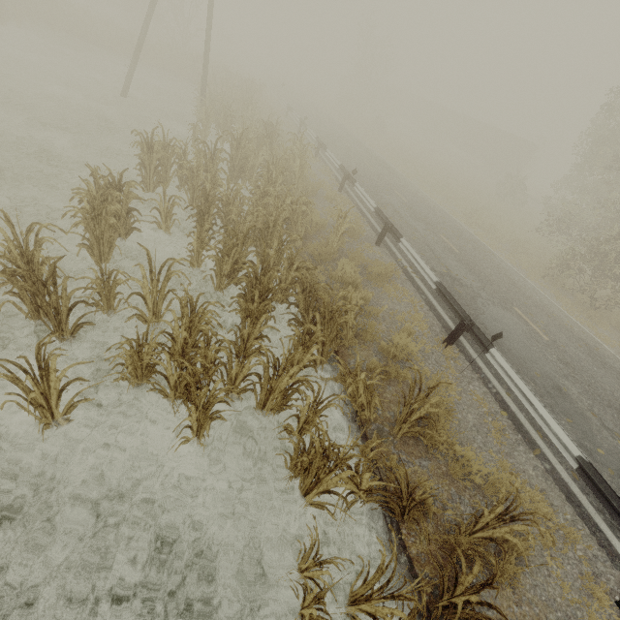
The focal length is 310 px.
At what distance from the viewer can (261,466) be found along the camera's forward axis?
15.8 feet

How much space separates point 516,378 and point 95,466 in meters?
7.59

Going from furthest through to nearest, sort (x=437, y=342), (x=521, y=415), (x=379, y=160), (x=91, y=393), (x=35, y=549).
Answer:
1. (x=379, y=160)
2. (x=437, y=342)
3. (x=521, y=415)
4. (x=91, y=393)
5. (x=35, y=549)

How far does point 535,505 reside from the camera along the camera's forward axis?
17.0 ft

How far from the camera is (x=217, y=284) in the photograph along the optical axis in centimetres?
696

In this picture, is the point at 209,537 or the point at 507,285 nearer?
the point at 209,537

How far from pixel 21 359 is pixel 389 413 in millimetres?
6182

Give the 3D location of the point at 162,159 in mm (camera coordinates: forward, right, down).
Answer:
(9352, -4457, -4544)

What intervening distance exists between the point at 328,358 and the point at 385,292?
3.43 metres

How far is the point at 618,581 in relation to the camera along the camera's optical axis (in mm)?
4727

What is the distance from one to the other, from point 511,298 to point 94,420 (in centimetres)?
1269

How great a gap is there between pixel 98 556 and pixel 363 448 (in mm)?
3741

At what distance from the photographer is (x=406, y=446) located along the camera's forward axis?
538 cm

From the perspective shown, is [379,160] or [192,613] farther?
[379,160]

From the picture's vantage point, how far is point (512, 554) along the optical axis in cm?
442

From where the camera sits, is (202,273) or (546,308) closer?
(202,273)

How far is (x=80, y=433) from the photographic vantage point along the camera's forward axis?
436cm

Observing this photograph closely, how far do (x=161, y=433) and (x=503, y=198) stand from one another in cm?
3360

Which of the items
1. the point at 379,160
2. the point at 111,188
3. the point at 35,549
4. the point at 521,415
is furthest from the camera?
the point at 379,160

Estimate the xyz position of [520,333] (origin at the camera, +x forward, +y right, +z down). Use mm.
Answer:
(9430, 6409, 722)
